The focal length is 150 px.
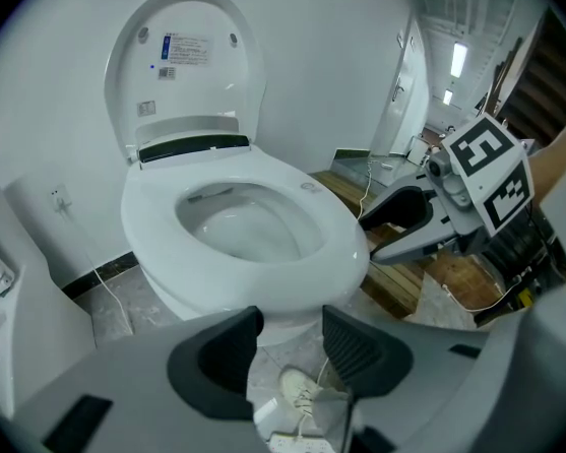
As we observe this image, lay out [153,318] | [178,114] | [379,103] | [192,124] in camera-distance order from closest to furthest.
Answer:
[178,114] → [192,124] → [153,318] → [379,103]

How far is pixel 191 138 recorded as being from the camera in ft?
1.076

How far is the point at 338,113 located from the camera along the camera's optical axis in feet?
2.979

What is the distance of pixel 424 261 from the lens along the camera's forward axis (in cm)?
64.6

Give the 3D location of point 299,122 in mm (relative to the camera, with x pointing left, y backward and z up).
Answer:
(-89, -769, 588)

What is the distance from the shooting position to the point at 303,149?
0.930 metres

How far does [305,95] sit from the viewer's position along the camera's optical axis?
2.204 feet

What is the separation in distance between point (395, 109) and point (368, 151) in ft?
2.530

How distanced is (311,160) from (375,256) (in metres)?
1.034

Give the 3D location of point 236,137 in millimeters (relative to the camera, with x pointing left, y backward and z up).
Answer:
(136, -403, 259)

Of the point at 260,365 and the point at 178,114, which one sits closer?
the point at 178,114

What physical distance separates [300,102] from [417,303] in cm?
114.0

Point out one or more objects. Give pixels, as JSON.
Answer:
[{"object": "power strip", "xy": [302, 451]}, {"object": "bowl", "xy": [248, 231]}, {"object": "lid", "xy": [190, 73]}, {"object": "toilet seat", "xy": [339, 238]}]

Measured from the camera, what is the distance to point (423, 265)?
0.651m

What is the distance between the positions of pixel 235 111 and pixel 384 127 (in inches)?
78.52

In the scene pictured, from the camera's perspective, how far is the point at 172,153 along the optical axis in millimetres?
297

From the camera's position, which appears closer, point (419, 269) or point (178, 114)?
point (178, 114)

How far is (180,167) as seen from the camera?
12.03 inches
